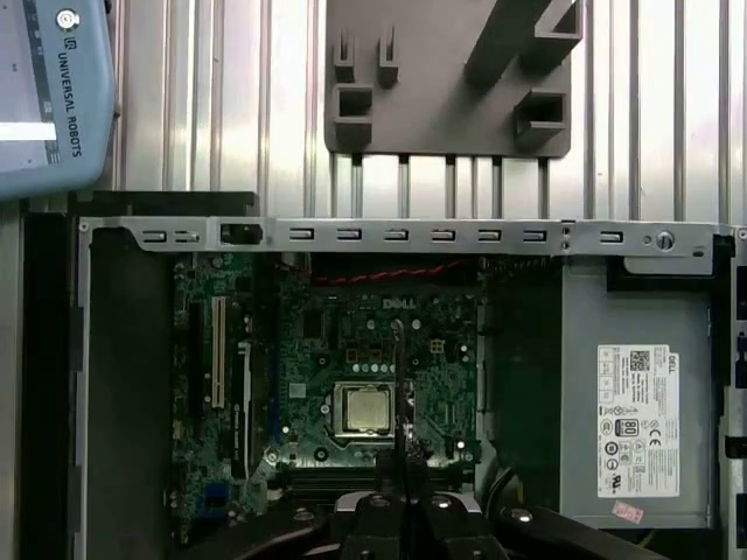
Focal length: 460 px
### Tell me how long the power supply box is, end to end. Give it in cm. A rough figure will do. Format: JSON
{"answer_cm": 12}

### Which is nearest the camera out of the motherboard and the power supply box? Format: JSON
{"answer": "power supply box"}

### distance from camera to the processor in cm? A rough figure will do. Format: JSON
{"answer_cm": 37}

